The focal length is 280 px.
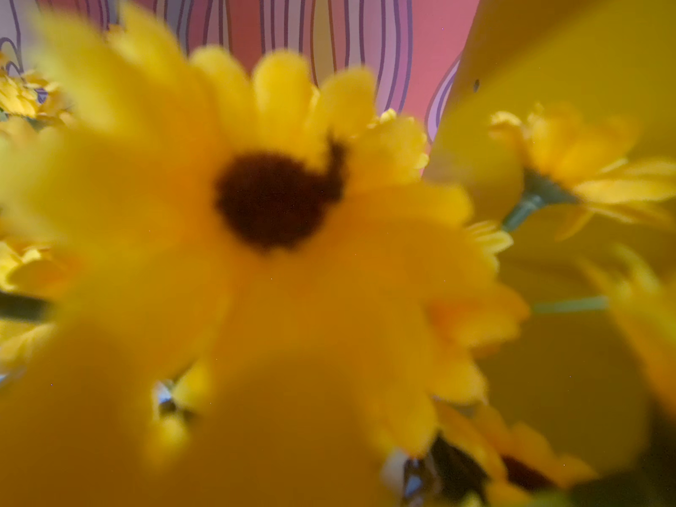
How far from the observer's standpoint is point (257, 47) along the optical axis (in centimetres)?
35.3

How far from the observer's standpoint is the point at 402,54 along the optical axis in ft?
1.208

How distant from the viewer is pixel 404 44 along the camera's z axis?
1.188ft

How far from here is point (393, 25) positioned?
0.348 m

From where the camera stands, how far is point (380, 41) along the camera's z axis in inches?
14.10

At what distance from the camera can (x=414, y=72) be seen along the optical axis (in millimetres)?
382

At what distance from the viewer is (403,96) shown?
0.401 meters

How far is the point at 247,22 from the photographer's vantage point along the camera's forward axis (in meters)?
0.336
